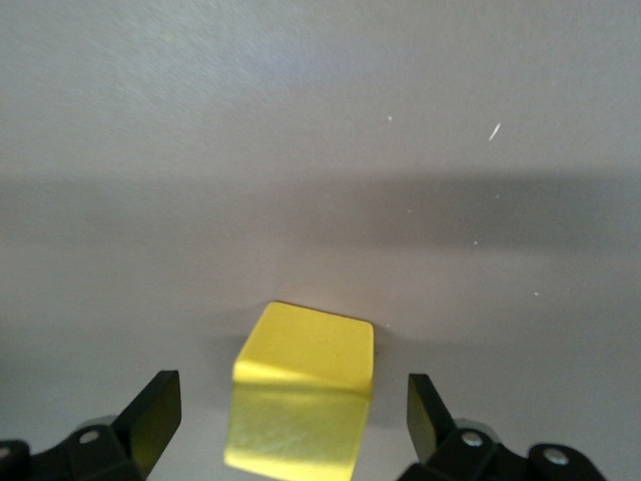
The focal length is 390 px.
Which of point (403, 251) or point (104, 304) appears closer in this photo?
point (403, 251)

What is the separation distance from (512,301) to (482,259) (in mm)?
24

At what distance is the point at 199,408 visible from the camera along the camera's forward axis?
0.664 feet

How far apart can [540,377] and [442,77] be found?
137mm

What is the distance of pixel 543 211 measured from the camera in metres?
0.15

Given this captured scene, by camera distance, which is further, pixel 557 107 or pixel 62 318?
pixel 62 318

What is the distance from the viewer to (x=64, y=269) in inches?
7.38

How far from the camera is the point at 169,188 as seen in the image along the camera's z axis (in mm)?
169

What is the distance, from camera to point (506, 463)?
0.10 metres

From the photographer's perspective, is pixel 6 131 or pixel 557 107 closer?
pixel 557 107

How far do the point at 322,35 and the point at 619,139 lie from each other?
0.12 m

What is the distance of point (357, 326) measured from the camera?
0.17 m

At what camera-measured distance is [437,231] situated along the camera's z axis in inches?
6.29

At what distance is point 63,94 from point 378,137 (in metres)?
0.13

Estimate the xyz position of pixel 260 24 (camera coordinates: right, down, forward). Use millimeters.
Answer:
(-23, -82, 145)

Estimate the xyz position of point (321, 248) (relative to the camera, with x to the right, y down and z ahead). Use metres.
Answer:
(-0.001, 0.003, 0.168)

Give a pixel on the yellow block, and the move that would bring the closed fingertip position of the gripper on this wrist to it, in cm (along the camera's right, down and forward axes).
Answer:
(305,402), offset (0.5, -0.4, -3.0)

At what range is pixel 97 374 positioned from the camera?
0.670 feet
